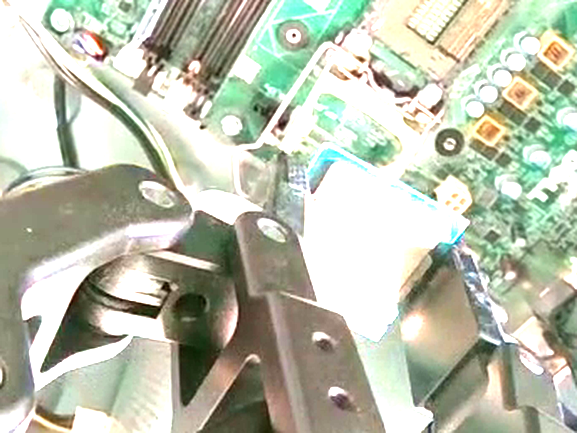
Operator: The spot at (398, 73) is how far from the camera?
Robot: The spot at (398, 73) sits about 25.6 centimetres away.
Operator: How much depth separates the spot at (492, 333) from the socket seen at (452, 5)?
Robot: Close to 11.6 centimetres.
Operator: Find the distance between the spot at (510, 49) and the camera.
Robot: Around 24.9 centimetres.
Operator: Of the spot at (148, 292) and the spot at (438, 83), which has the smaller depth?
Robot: It looks like the spot at (148, 292) is nearer.
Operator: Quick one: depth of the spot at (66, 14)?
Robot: Its depth is about 25.2 centimetres.
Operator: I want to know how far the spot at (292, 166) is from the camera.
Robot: It's about 14.7 centimetres away.
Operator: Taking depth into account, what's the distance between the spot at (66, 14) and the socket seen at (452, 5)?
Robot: Estimated: 14.0 centimetres.
